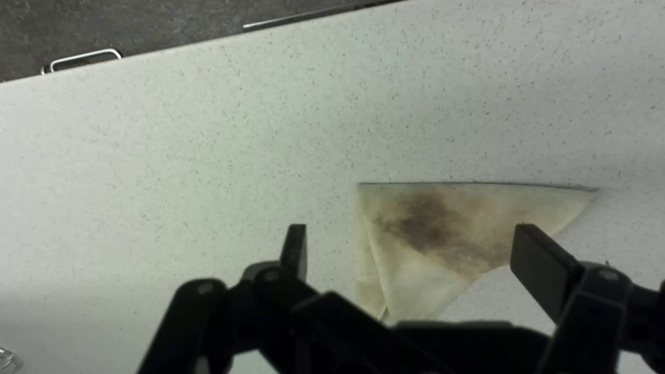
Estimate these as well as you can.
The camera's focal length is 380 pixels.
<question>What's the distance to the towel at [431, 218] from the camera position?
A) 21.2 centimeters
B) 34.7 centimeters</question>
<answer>B</answer>
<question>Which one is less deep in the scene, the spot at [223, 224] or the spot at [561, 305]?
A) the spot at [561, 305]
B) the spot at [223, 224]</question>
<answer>A</answer>
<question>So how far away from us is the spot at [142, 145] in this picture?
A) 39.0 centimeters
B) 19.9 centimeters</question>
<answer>A</answer>
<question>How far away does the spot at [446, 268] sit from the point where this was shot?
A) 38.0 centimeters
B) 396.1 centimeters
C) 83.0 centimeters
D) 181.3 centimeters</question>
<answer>A</answer>
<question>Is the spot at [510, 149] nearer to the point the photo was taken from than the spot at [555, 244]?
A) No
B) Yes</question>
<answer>A</answer>
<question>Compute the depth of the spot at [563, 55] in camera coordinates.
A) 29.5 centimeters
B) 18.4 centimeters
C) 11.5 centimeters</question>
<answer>A</answer>
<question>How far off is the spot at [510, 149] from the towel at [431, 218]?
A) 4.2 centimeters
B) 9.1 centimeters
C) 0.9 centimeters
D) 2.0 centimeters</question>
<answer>B</answer>
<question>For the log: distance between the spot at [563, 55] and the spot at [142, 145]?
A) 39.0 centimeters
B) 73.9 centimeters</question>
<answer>A</answer>
